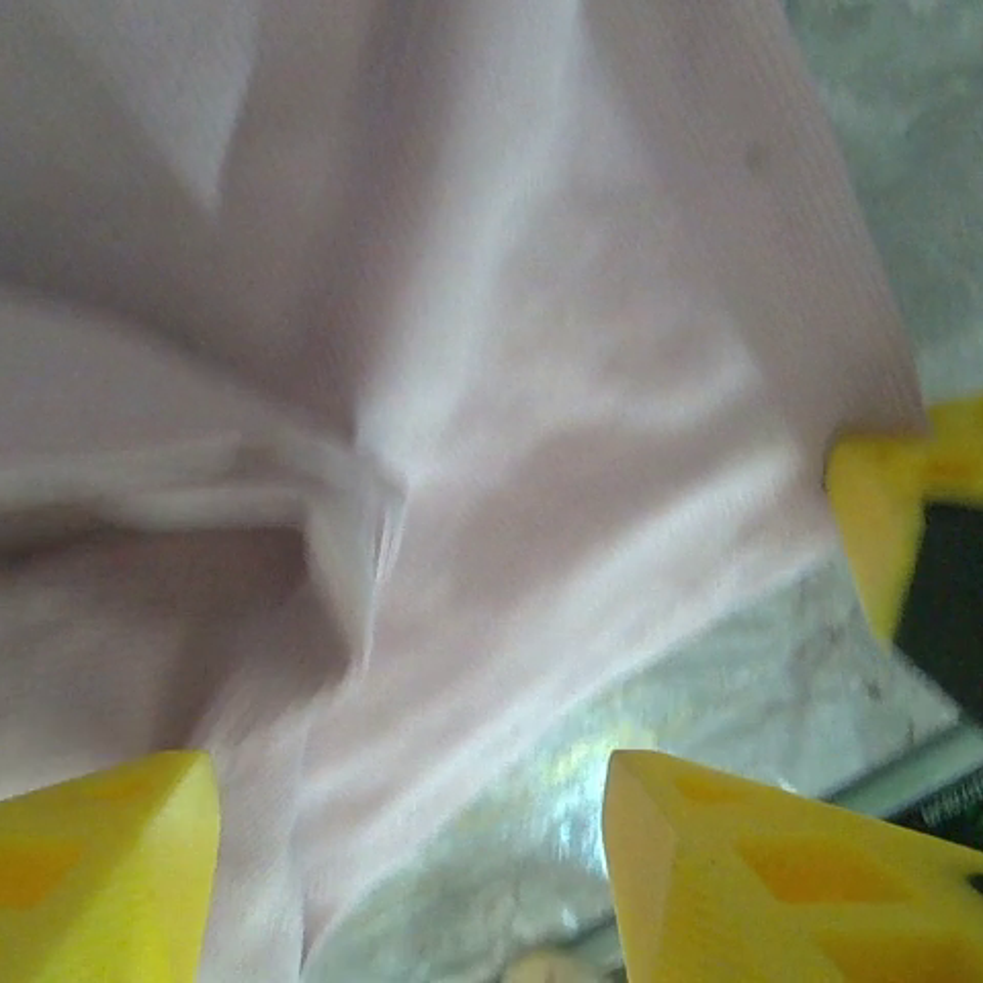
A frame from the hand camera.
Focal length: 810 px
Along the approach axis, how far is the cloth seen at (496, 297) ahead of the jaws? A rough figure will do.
7 cm forward.
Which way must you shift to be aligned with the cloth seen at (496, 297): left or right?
Going by the photo, right.
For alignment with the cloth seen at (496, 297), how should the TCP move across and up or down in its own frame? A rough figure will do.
The gripper should go 1 cm right and 4 cm up.
